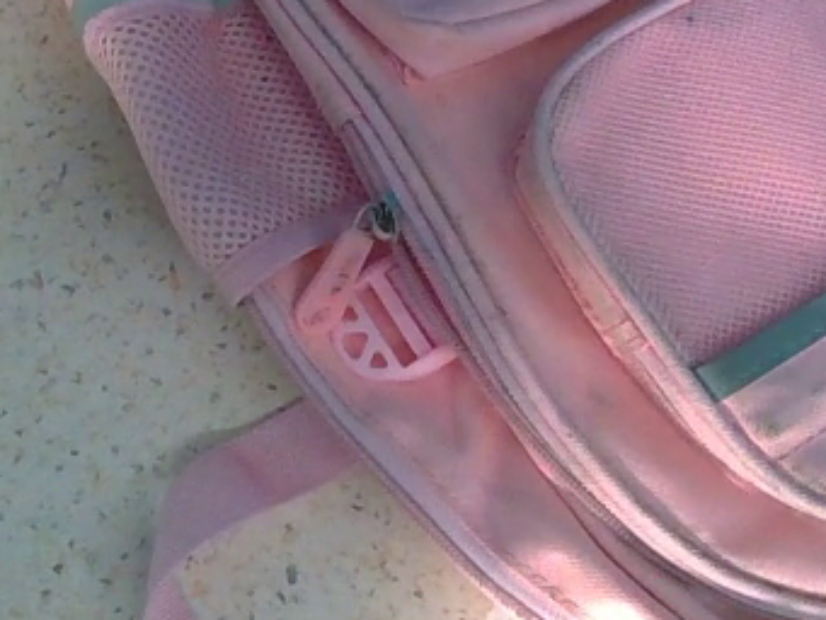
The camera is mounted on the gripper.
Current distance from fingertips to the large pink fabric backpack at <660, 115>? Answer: About 18.7 cm.
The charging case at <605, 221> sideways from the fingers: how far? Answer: Can't see any charging case.
